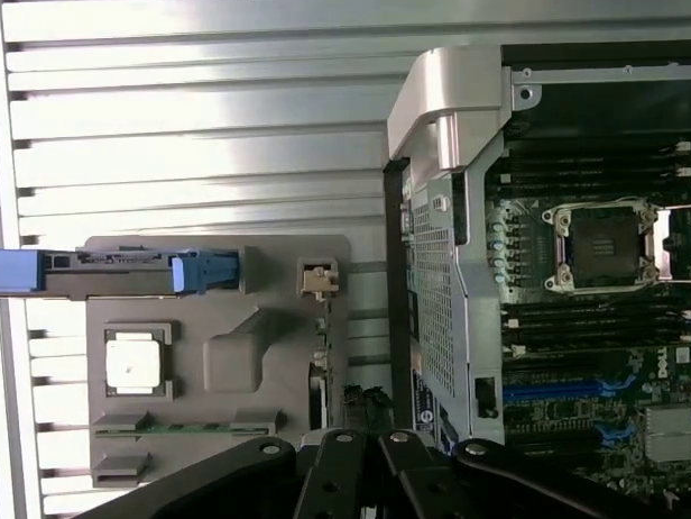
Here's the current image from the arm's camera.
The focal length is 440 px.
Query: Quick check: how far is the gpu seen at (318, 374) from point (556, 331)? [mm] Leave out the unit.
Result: 202
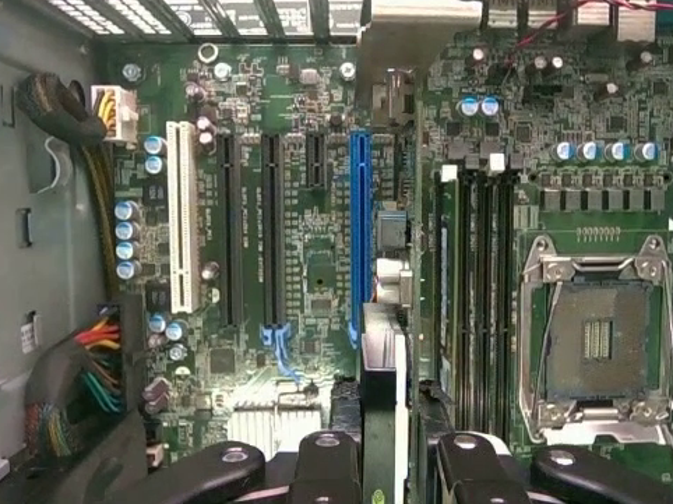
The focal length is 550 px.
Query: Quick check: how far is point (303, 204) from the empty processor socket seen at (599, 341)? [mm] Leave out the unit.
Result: 159
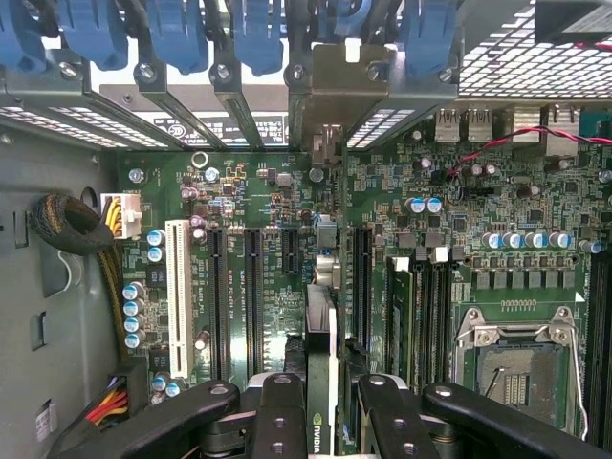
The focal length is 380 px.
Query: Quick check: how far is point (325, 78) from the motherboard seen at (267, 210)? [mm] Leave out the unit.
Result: 119
